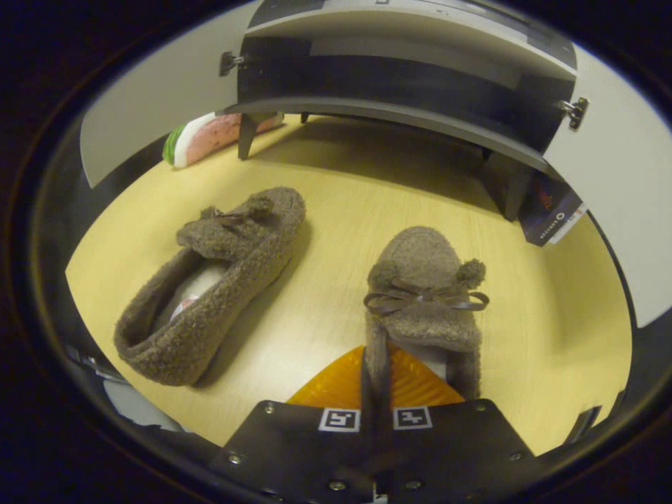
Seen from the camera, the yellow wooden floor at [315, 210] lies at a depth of 256 mm.
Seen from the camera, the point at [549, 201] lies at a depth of 185 mm.
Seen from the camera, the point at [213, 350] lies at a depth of 132 mm.
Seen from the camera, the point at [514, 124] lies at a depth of 264 mm.
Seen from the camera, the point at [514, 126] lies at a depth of 268 mm.
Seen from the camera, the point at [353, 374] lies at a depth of 101 mm.
